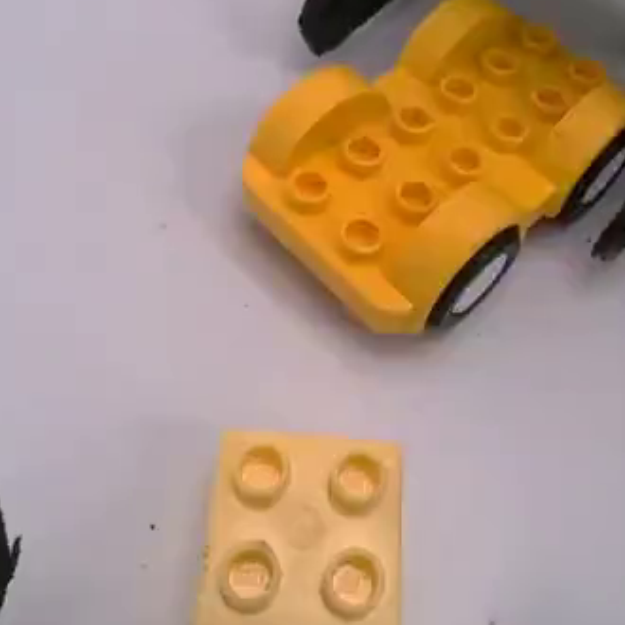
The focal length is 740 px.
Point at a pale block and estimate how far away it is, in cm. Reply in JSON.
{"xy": [300, 565], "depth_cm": 11.6}
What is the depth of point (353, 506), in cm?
12.2
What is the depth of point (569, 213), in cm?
18.1
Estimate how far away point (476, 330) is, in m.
0.17
